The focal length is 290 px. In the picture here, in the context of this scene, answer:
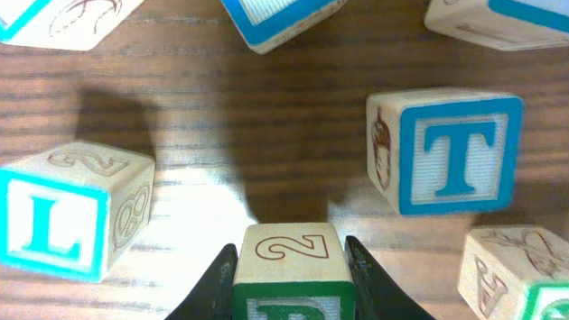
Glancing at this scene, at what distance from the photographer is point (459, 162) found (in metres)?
0.072

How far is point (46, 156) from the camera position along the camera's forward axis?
0.085 meters

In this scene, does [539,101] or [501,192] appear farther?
[539,101]

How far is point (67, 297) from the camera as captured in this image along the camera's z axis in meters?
0.121

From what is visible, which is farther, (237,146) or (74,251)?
(237,146)

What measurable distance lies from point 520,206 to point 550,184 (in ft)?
0.042

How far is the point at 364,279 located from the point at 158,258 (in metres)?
0.084

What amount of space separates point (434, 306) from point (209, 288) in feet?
0.342

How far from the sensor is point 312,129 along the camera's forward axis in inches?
3.97

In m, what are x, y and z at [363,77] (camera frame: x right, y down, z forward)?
(0.026, -0.027, 0.096)

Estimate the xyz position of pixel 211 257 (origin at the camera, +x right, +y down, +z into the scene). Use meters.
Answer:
(-0.029, 0.039, 0.116)

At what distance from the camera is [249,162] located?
10.4cm

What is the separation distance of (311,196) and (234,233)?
0.033 m

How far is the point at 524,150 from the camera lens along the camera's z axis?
0.340 ft

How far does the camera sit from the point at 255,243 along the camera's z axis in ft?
0.270

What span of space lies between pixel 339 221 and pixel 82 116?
0.323 feet

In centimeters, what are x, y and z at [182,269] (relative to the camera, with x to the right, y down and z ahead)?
(-4.1, 4.4, 11.7)

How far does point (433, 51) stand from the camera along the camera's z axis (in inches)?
3.70

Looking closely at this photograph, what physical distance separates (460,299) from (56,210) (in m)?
0.149

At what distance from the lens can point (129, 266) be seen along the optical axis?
117mm
